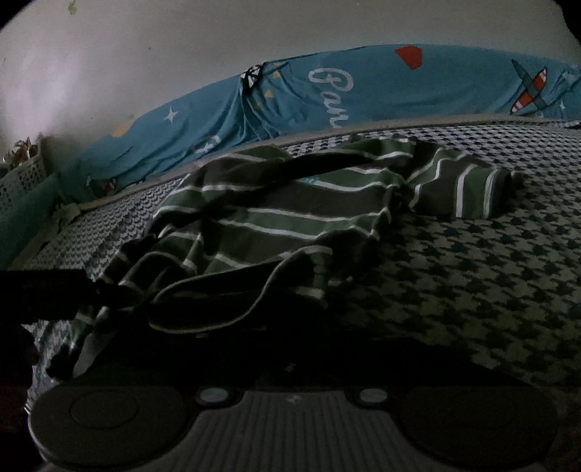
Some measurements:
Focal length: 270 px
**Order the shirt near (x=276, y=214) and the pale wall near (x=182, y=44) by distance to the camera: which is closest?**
The shirt is closer.

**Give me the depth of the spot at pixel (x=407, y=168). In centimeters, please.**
Looks like 28.6 cm.

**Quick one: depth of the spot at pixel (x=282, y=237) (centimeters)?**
Somewhere near 24.4 cm.

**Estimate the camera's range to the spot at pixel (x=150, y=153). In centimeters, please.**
It's roughly 54.9 cm from the lens.

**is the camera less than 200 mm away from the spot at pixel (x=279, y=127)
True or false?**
False

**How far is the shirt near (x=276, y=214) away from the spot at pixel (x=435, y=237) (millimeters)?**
About 154 mm apart.

